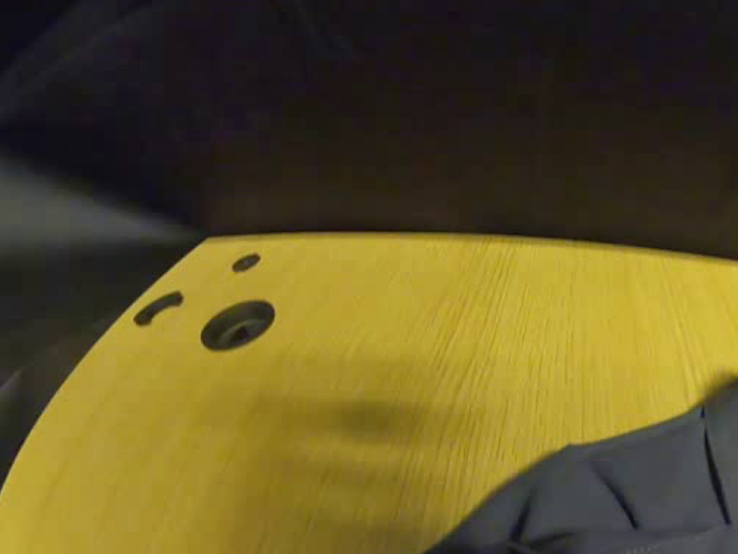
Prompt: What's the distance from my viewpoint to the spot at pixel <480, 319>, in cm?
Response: It's 26.6 centimeters away.

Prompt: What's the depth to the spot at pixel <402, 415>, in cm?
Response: Depth: 21.8 centimeters.

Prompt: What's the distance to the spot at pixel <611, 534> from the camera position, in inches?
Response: 5.0 inches or so.

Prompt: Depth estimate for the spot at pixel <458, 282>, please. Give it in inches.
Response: Its depth is about 12.0 inches.

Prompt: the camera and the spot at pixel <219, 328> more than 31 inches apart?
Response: No.

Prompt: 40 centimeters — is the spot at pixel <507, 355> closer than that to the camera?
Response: Yes.

